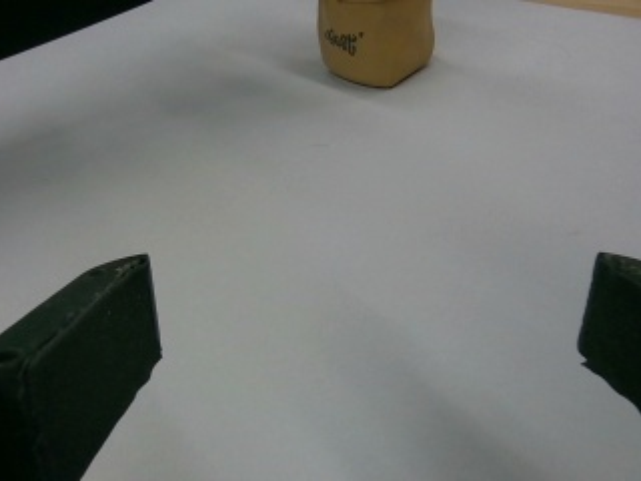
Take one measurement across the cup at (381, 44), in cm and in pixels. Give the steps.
Physical size ~ 7.9 cm
Endpoints: (321, 44), (433, 44)
Apparent size = 433 - 321 = 112 px
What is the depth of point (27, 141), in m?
0.345
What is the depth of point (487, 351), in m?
0.158
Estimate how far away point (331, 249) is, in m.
0.207
